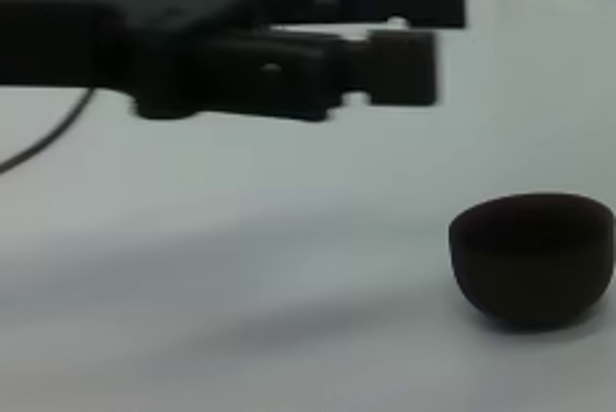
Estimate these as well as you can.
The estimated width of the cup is 2 inches.
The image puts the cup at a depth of 18 inches.
